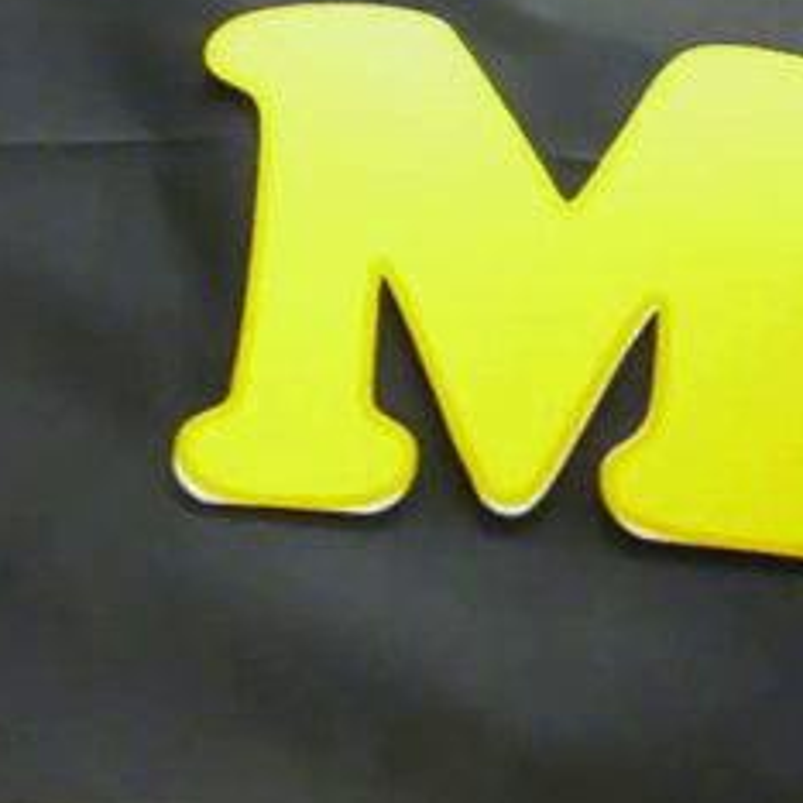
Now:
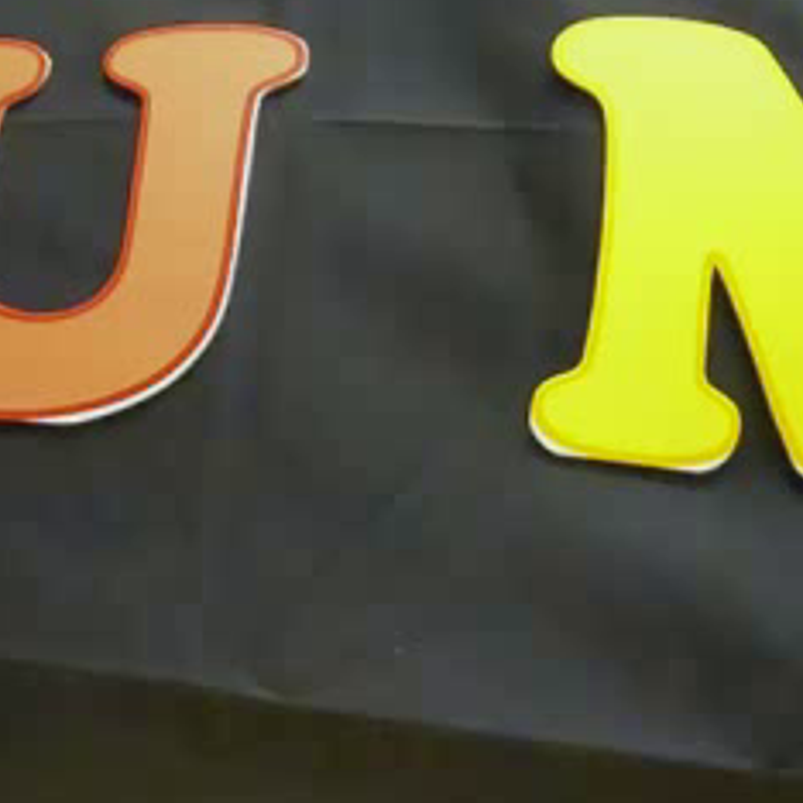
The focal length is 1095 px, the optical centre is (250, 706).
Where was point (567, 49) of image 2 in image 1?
[223, 46]
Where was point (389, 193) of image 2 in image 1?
[34, 221]
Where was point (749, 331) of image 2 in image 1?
[425, 346]
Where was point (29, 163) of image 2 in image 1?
out of view
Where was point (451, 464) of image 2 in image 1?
[94, 520]
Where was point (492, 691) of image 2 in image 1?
[144, 770]
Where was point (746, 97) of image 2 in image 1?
[424, 84]
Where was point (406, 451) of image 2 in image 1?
[46, 507]
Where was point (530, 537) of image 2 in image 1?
[182, 598]
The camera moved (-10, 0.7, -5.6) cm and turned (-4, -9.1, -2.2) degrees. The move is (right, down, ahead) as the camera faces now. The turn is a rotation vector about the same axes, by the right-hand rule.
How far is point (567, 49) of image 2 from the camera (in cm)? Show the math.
Match in image 1: (223, 46)
Lens distortion: too large to triangulate
Depth ≈ 49.4 cm
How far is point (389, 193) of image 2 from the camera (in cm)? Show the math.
Match in image 1: (34, 221)
Lens distortion: too large to triangulate
Depth ≈ 54.2 cm
